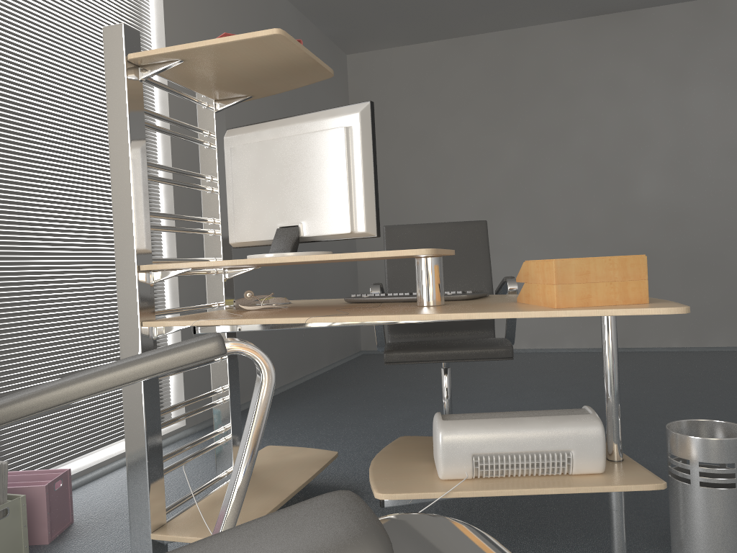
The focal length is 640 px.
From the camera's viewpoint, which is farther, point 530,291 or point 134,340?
point 134,340

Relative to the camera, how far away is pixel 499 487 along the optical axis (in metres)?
1.61

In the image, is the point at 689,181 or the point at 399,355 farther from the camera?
the point at 689,181

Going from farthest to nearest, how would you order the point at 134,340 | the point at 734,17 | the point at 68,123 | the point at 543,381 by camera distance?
the point at 734,17
the point at 543,381
the point at 68,123
the point at 134,340

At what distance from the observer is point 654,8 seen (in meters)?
5.54

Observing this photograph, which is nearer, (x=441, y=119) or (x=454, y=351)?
(x=454, y=351)

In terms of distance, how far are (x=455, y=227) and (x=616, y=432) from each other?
140cm

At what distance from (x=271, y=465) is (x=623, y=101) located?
4745 mm

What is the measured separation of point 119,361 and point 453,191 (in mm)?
5634

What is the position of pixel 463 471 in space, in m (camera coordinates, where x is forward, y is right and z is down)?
(1.66, 0.25, 0.51)

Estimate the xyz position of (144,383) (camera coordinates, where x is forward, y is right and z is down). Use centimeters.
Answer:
(179, -63, 30)

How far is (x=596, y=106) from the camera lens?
570cm

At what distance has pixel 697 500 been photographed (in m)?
1.66

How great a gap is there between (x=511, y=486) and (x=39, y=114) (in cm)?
236

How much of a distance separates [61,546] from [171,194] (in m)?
1.90

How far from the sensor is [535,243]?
19.3ft

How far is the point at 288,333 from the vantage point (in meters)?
4.77

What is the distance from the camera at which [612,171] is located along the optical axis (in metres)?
5.67

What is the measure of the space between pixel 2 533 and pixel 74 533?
0.28 meters

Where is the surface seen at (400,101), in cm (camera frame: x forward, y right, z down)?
(623, 31, -171)

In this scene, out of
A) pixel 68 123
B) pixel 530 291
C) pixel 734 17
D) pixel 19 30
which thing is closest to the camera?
pixel 530 291

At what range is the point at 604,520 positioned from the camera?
6.75ft

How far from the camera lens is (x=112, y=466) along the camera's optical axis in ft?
9.39
